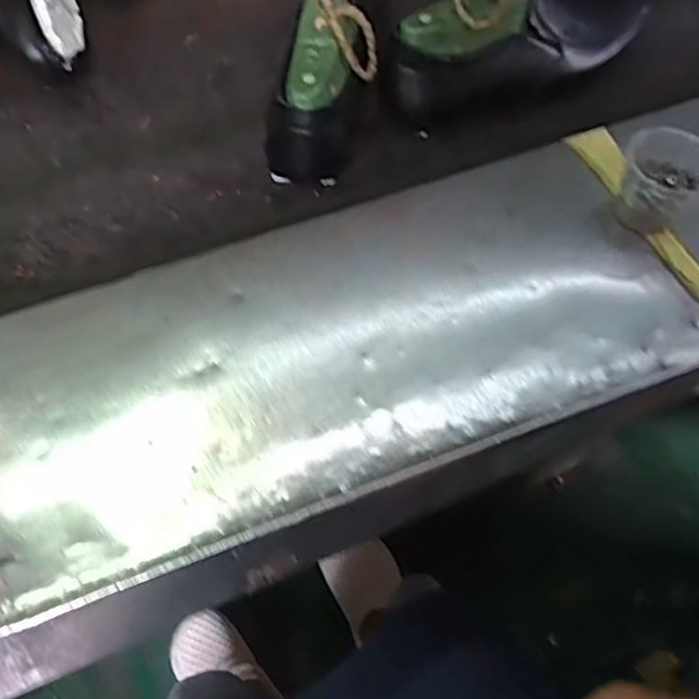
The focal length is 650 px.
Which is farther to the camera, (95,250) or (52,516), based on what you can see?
(95,250)

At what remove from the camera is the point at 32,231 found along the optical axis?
0.562 metres

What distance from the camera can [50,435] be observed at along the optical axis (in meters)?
0.418

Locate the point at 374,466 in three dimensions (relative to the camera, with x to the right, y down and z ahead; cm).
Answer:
(1.5, 7.7, 41.5)

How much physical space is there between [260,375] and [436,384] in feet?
0.398

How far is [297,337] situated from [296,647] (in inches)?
30.87

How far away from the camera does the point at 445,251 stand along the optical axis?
20.25 inches

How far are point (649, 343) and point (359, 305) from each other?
0.204 meters

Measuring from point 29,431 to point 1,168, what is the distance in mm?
303

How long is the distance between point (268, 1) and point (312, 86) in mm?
259

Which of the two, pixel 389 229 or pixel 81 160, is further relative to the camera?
pixel 81 160

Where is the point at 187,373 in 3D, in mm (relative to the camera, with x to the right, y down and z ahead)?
(-113, 18, 447)

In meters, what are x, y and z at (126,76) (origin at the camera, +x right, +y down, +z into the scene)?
(-0.222, -0.263, 0.676)

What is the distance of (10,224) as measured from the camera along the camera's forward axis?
566mm

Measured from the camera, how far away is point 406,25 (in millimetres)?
584

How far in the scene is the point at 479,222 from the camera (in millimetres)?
534

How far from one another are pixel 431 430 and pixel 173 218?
0.986 feet

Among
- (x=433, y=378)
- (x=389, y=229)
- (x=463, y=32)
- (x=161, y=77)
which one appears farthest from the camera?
(x=161, y=77)

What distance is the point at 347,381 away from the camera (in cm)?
45.2

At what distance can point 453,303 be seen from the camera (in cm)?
48.8

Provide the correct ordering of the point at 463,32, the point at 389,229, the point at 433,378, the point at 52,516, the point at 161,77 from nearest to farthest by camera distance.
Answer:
the point at 52,516, the point at 433,378, the point at 389,229, the point at 463,32, the point at 161,77

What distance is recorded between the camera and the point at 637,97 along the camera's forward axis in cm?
84.0

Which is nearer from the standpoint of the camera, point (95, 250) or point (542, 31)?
point (95, 250)
